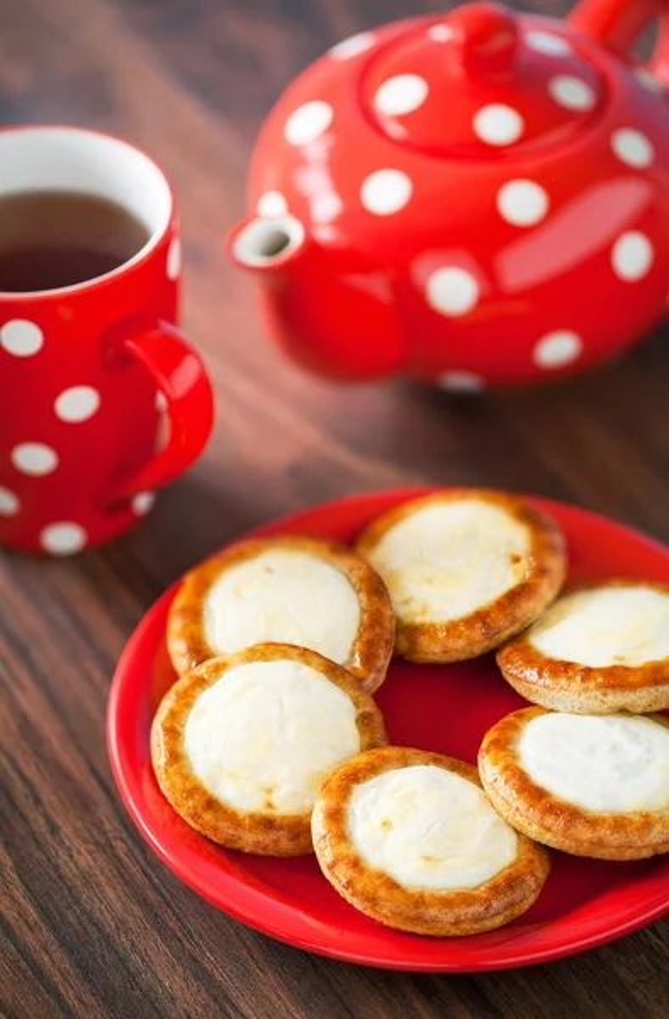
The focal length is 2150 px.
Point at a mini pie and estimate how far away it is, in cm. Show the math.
Pixel: (423, 844)
Edges: (321, 792), (532, 902)
Size in pixels = sqrt((532 - 321)^2 + (902 - 792)^2) = 238 px
Physical size: about 7.5 cm
Depth = focal length * physical size / size in pixels = 2150 * 7.5 / 238 = 67.8 cm
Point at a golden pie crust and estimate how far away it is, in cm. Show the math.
Pixel: (399, 895)
Edges: (316, 804), (517, 916)
Size in pixels = sqrt((517 - 316)^2 + (916 - 804)^2) = 230 px
Physical size: about 7.1 cm
Depth = focal length * physical size / size in pixels = 2150 * 7.1 / 230 = 66.4 cm
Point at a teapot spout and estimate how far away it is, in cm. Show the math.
Pixel: (265, 243)
Edges: (228, 250), (304, 235)
Size in pixels = sqrt((304 - 228)^2 + (250 - 235)^2) = 77 px
Physical size: about 3.0 cm
Depth = focal length * physical size / size in pixels = 2150 * 3.0 / 77 = 83.8 cm
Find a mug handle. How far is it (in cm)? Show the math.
Pixel: (179, 399)
Edges: (168, 483), (172, 325)
Size in pixels = sqrt((172 - 168)^2 + (483 - 325)^2) = 158 px
Physical size: about 5.6 cm
Depth = focal length * physical size / size in pixels = 2150 * 5.6 / 158 = 76.2 cm
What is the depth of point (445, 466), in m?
0.873
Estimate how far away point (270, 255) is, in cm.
81.8
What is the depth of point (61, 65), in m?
1.078
